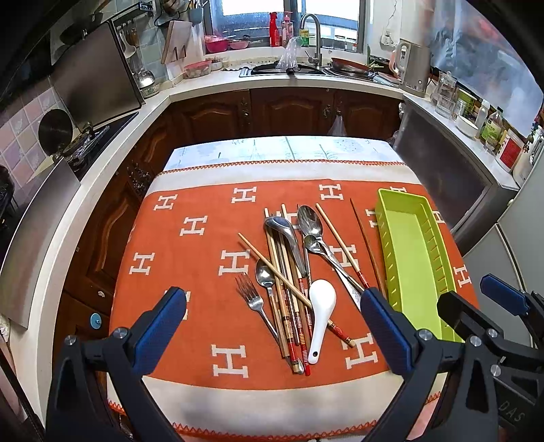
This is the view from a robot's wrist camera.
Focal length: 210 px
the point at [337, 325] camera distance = 0.253m
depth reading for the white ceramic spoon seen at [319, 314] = 0.249m
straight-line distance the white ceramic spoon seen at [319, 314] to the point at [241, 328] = 0.105m
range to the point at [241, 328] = 0.256m
